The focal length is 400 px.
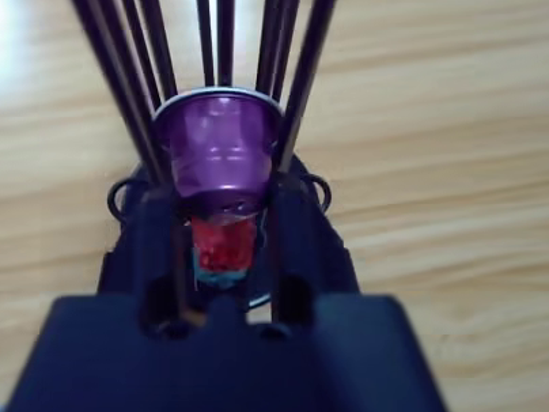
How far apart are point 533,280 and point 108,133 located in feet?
0.833

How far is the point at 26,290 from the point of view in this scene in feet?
0.653

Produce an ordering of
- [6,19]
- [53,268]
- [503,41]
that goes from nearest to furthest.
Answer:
[53,268], [6,19], [503,41]

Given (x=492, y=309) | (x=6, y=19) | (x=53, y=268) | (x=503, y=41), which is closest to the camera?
(x=53, y=268)

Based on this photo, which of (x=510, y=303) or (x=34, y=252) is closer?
(x=34, y=252)

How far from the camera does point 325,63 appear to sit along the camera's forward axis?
269 millimetres

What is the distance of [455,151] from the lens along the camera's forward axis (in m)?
0.258

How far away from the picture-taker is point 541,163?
0.262 metres

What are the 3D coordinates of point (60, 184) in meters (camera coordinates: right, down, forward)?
(-0.123, -0.013, 0.220)

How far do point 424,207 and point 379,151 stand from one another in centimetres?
4.1

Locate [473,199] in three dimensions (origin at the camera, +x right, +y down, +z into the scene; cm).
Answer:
(11.4, -0.4, 24.9)

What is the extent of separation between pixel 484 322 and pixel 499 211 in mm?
65

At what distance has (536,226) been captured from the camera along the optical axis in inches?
9.77

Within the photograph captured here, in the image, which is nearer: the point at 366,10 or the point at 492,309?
the point at 492,309

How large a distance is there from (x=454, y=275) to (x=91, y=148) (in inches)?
8.55

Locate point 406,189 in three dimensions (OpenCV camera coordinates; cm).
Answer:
(7.6, -1.0, 24.6)

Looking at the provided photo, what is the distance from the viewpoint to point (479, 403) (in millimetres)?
212

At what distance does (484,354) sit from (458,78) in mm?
168

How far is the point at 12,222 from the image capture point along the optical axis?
209 mm

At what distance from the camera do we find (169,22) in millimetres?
265

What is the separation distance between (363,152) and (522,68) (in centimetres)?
12.9

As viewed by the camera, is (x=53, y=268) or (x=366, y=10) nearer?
(x=53, y=268)

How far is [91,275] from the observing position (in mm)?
206
